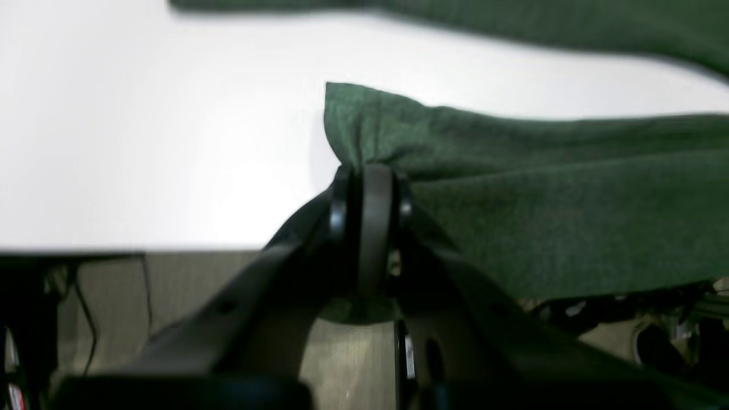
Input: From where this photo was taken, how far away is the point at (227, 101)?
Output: 13.8 cm
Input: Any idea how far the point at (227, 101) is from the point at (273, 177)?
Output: 4.0 cm
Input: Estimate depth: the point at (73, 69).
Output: 13.4 cm
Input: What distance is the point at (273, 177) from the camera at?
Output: 14.0 cm
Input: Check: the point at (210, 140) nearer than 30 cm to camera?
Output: yep
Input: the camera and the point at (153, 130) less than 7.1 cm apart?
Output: nope
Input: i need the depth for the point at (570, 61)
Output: 15.8 cm
